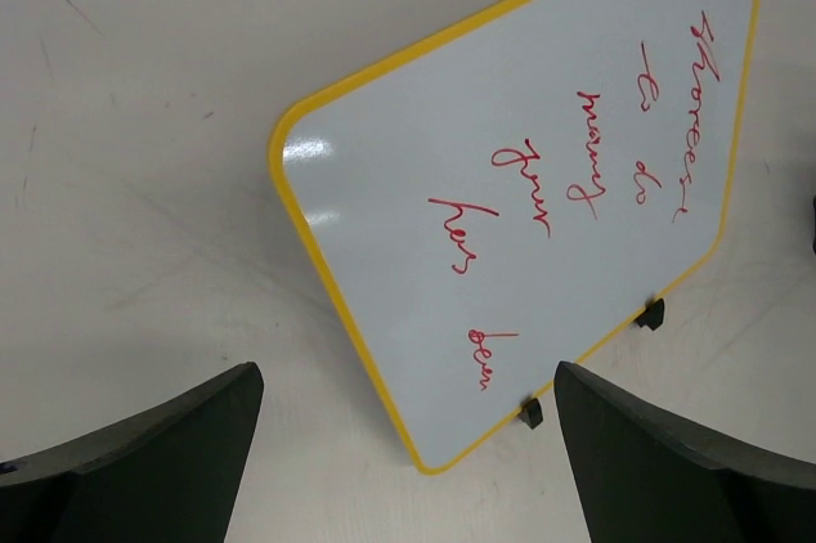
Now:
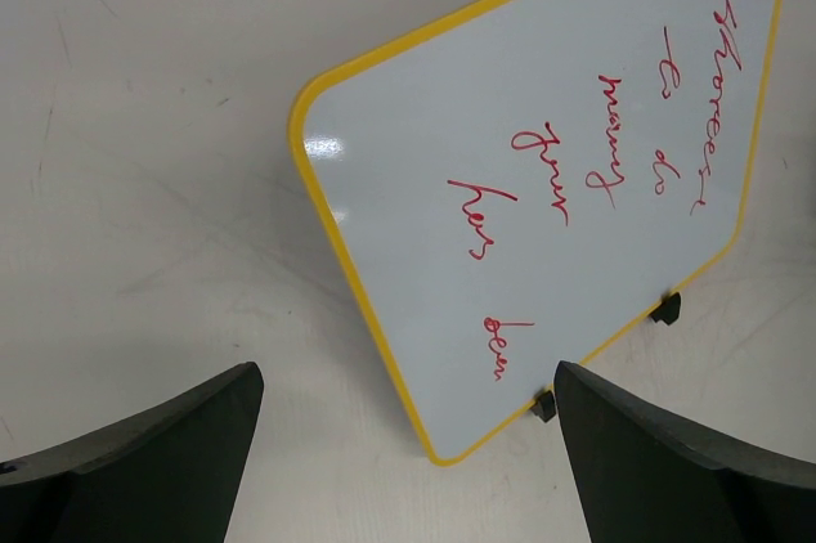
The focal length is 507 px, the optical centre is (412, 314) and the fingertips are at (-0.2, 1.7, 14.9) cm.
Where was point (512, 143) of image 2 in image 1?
[493, 160]
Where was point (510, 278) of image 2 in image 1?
[493, 291]
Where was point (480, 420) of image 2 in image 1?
[467, 428]
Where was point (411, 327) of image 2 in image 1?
[395, 341]
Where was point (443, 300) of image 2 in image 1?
[427, 314]
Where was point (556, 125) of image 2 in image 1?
[536, 141]
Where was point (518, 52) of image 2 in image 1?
[496, 71]
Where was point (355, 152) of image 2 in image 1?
[335, 173]
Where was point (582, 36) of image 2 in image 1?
[560, 54]
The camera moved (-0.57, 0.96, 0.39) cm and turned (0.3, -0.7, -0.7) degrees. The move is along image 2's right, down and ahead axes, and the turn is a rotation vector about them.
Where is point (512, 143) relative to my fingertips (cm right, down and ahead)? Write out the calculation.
In image 1: (493, 160)
Lens distortion: small
Without the rotation = (493, 160) rotated by (-0.3, 0.7, 0.7) degrees = (501, 164)
Parallax in y = 164 - 143 = 21 px
Pixels from centre = 164 - 314 = -150 px
Depth = (focal length * move down - pixels from centre * move ahead) / parallax = (507 * 0.96 - (-150) * 0.39) / 21 = (486.72 - (-58.5)) / 21 = 545.22 / 21 = 26.0 cm
Right of the camera = (x - centre x) * depth / focal length = (512 - 412) * 26.0 / 507 = 5.1 cm
Down from the camera = (y - centre y) * depth / focal length = (143 - 314) * 26.0 / 507 = -8.8 cm
From the fingertips = (right, down, depth) - fingertips = (5.1, -8.8, 26.0) - (-0.2, 1.7, 14.9) = (5.3, -10.5, 11.1) cm
Would closing now pinch that exact spot? no
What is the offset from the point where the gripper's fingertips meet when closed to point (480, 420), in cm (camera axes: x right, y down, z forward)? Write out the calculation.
In image 1: (467, 428)
Lens distortion: small
Without the rotation = (467, 428) rotated by (-0.3, 0.7, 0.7) degrees = (472, 432)
Parallax in y = 432 - 420 = 12 px
Pixels from centre = 432 - 314 = 118 px
Depth = (focal length * move down - pixels from centre * move ahead) / parallax = (507 * 0.96 - 118 * 0.39) / 12 = (486.72 - 46.02) / 12 = 440.7 / 12 = 36.7 cm
Right of the camera = (x - centre x) * depth / focal length = (480 - 412) * 36.7 / 507 = 4.9 cm
Down from the camera = (y - centre y) * depth / focal length = (420 - 314) * 36.7 / 507 = 7.7 cm
From the fingertips = (right, down, depth) - fingertips = (4.9, 7.7, 36.7) - (-0.2, 1.7, 14.9) = (5.1, 6.0, 21.8) cm
Would closing now pinch that exact spot? no
